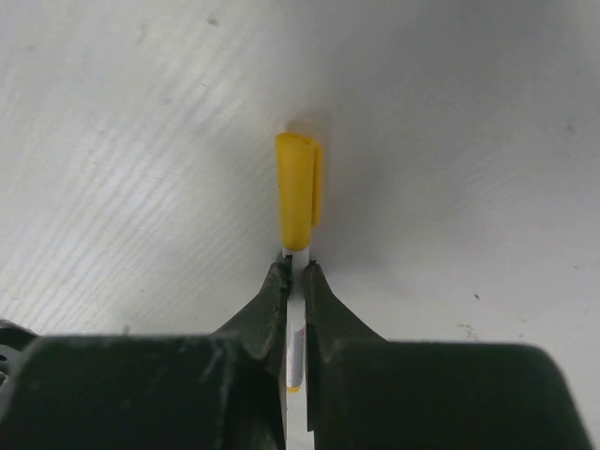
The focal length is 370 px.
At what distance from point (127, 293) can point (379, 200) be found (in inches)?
4.73

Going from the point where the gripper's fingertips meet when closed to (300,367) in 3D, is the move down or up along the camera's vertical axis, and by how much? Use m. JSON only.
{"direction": "down", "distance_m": 0.050}

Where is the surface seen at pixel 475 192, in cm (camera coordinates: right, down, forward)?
(5.9, -1.2, 12.3)

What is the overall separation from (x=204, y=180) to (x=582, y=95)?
11.8 centimetres

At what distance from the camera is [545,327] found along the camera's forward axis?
16.2cm

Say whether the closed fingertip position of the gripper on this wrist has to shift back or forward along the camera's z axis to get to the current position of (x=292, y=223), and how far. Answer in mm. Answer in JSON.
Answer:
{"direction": "back", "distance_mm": 24}

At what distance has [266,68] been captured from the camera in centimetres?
10.3

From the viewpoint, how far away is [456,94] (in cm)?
10.4

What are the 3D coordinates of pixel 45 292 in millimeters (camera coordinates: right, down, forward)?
(-120, 31, 169)

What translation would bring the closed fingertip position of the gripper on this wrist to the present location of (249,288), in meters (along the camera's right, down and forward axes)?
(-0.021, 0.009, 0.008)

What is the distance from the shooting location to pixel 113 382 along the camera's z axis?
32mm

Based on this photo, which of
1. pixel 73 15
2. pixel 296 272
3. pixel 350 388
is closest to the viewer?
pixel 350 388

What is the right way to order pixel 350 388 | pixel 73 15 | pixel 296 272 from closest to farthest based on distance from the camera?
1. pixel 350 388
2. pixel 73 15
3. pixel 296 272

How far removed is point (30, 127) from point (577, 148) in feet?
0.57

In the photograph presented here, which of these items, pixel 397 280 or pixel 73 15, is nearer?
pixel 73 15

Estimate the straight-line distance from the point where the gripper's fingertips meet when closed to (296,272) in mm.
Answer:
14

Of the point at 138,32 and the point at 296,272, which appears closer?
the point at 138,32

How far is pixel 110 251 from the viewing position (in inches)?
5.91

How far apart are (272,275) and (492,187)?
0.08m

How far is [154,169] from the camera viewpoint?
0.12 metres

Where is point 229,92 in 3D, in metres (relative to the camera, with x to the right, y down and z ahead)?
(-0.021, -0.040, 0.108)

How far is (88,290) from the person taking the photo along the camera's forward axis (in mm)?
166

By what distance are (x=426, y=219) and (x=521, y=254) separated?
4.2cm

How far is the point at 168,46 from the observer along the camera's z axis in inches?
3.98

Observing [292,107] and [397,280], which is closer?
[292,107]

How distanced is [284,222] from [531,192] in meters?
0.08

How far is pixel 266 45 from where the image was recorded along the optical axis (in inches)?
3.92
